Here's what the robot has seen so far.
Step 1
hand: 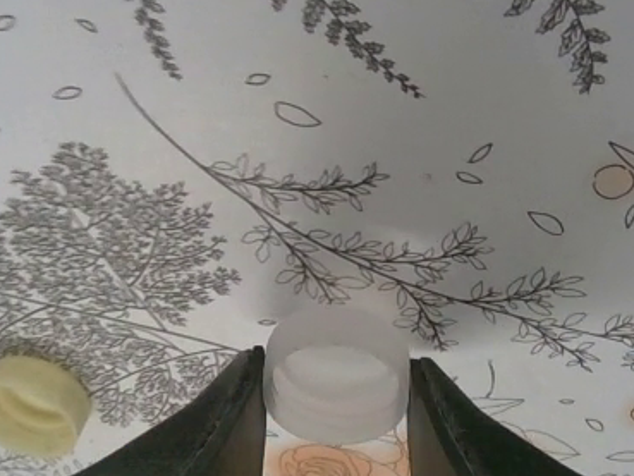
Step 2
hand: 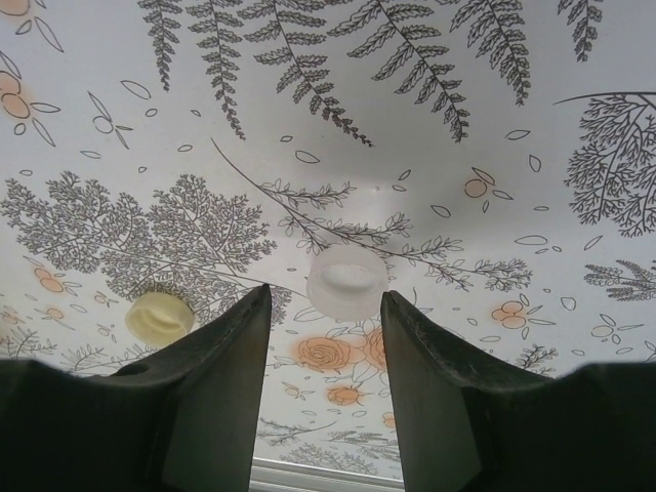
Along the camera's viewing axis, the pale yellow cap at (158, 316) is 0.203 metres out.
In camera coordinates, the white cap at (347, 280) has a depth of 0.152 metres.
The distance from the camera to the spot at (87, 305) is 0.208 metres.
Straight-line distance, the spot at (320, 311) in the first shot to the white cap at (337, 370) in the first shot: 0.017 metres.
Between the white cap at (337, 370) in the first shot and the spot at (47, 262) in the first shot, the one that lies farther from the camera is the spot at (47, 262) in the first shot.
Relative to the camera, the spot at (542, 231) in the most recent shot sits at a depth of 0.145 metres.
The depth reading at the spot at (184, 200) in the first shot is 0.141 metres.
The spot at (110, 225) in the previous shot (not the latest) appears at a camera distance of 0.148 metres.
